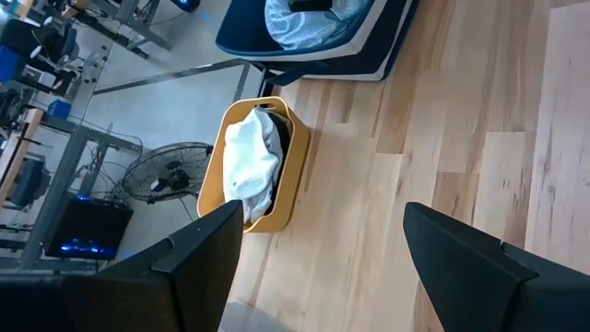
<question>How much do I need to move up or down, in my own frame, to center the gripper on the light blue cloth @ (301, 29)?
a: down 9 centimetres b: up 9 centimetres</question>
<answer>b</answer>
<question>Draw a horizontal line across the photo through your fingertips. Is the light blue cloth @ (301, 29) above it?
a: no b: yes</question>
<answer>b</answer>
